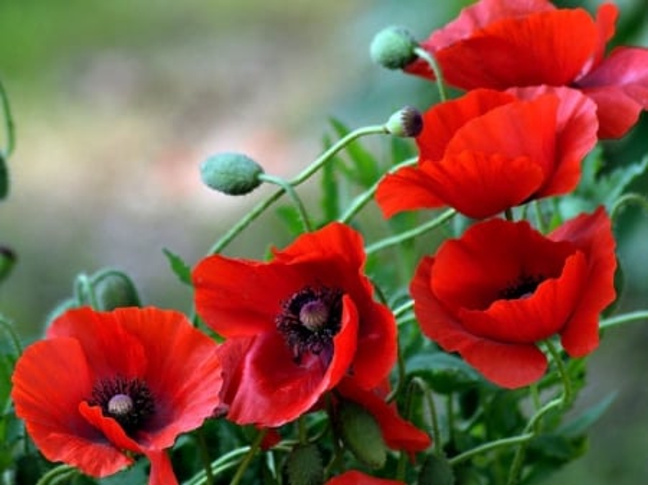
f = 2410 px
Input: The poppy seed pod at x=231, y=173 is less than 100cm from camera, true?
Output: yes
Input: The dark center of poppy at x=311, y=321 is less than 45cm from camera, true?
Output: no
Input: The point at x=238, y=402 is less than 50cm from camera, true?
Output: no
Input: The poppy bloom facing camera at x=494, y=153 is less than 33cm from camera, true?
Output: no
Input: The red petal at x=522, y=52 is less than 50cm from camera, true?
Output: no
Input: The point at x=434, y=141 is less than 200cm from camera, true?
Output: yes
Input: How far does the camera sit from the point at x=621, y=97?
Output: 84.2cm
